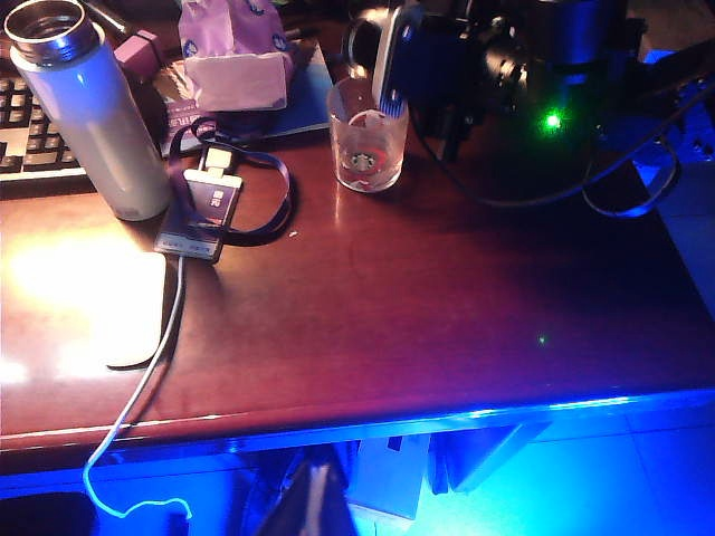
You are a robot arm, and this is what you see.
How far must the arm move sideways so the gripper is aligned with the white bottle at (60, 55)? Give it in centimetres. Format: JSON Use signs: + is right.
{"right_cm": -20.9}
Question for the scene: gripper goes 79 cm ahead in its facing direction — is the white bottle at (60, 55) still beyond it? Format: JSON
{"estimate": false}
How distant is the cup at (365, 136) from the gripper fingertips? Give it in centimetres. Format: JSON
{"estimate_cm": 40.6}
